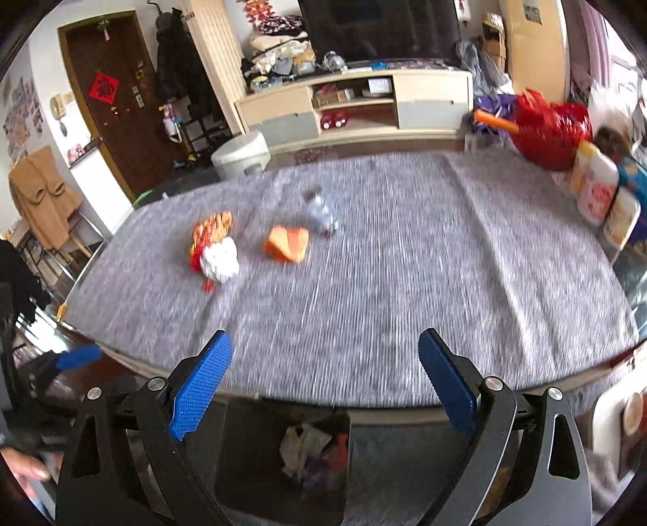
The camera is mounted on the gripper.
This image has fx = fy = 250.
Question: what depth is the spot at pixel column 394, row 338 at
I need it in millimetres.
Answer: Estimated at 195mm.

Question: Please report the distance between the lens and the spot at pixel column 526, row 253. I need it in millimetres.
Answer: Approximately 210mm.

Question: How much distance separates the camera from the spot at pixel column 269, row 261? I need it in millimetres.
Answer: It's about 290mm away.

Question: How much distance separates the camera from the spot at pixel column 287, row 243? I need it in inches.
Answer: Approximately 11in.

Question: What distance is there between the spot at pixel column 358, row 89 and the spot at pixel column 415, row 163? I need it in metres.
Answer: Around 1.33m, point to point.

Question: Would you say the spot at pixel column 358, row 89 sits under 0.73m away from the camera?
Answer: No

